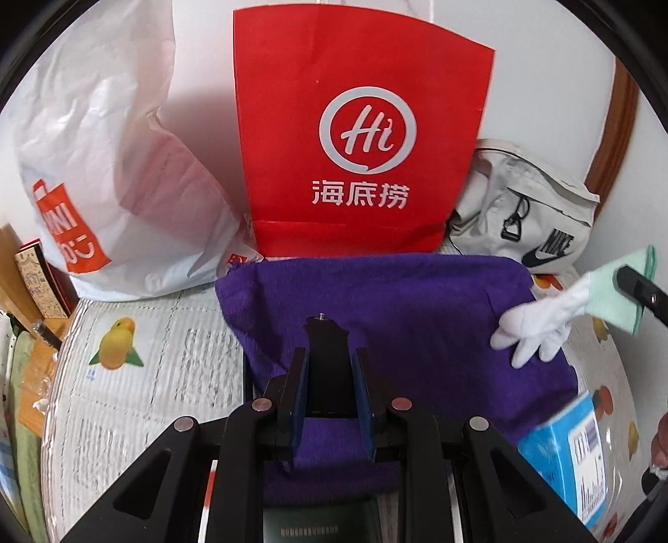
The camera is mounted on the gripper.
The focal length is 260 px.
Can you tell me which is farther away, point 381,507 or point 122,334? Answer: point 122,334
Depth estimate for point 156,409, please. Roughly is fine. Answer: around 0.17 m
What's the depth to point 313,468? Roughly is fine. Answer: around 0.16 m
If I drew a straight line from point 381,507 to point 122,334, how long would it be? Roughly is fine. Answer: around 0.30 m
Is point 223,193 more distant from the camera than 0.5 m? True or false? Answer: false
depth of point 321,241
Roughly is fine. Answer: around 0.28 m
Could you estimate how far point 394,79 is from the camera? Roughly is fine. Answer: around 0.15 m
